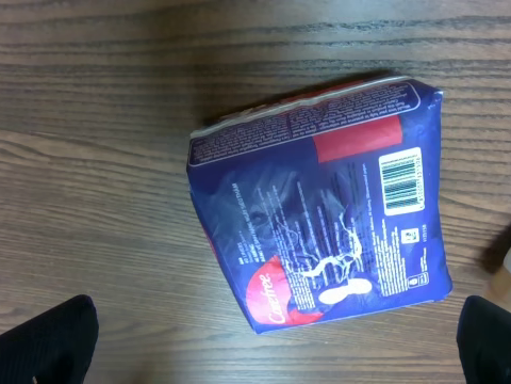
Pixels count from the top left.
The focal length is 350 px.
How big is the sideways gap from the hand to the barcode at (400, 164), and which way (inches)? right: 2.3
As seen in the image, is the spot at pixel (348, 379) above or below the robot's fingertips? below
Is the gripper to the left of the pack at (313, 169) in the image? yep
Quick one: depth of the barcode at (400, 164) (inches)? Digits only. 6.1
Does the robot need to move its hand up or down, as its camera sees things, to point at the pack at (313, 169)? up
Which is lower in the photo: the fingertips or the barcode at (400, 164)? the fingertips
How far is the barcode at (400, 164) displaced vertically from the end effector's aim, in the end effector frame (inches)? up: 0.6
